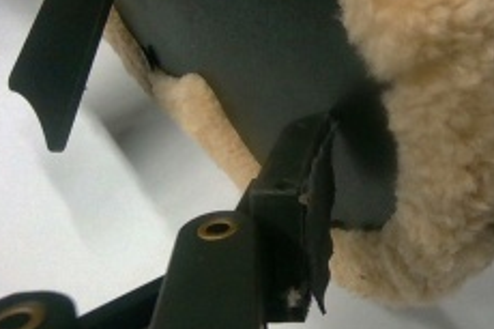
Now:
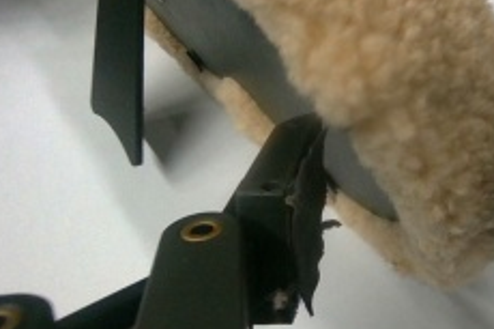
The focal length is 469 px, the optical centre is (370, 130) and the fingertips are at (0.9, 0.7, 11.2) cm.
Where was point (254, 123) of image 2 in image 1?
[212, 125]
